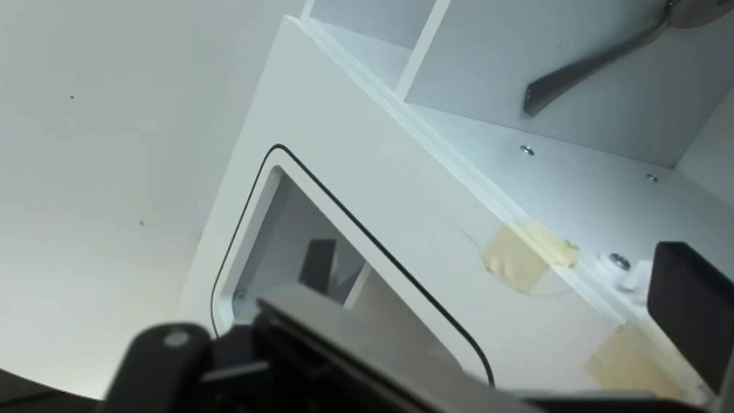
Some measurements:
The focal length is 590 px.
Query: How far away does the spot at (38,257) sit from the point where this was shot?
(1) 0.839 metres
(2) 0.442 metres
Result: 2
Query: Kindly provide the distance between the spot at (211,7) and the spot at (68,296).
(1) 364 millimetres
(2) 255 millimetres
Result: 2
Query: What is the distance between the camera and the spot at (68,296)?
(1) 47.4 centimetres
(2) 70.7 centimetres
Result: 1
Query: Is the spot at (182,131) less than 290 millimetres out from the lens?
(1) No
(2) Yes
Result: 1
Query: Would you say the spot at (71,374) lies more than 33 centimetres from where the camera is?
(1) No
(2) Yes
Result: 2
